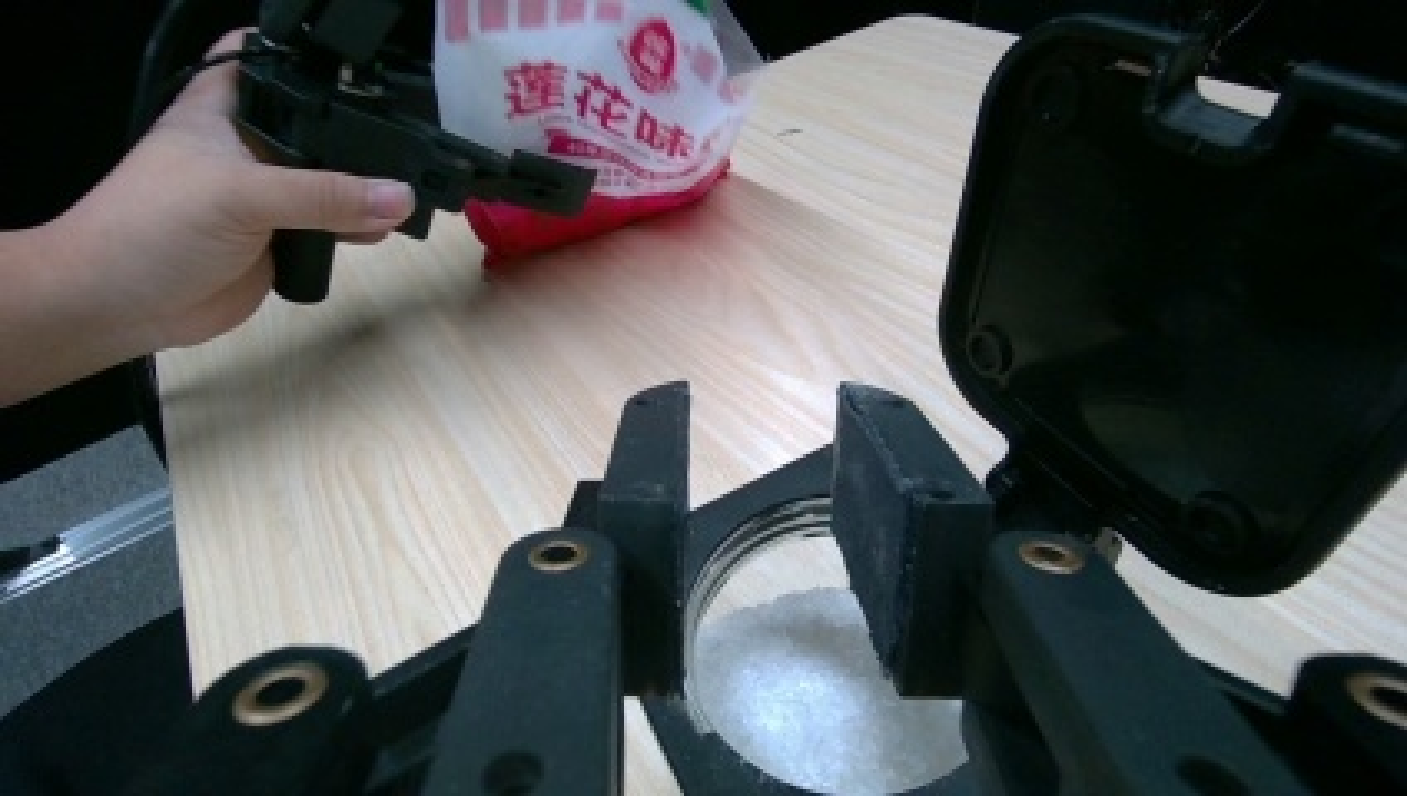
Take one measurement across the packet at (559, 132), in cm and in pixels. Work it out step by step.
True size: about 12.7 cm
Opposite edges: (456, 132), (735, 132)
Apparent size = 735 - 456 = 279 px
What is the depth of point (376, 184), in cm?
27.4
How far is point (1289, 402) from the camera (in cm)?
9.2
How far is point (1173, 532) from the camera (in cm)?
11.4
